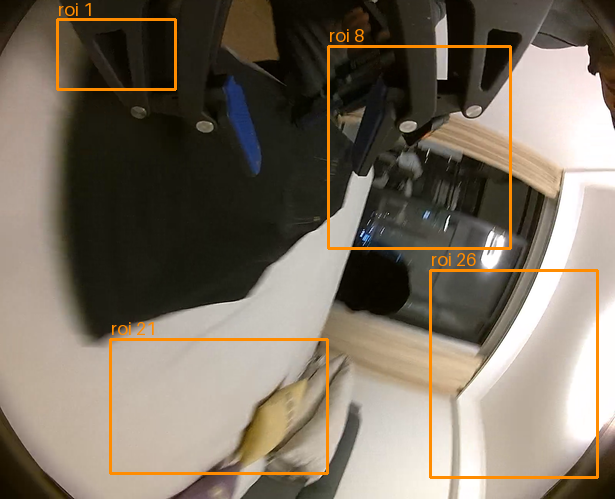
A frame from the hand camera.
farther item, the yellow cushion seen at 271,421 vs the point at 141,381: The yellow cushion seen at 271,421
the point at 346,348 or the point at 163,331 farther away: The point at 346,348
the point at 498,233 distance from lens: 2.22 m
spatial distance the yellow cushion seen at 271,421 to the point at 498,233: 3.03 m
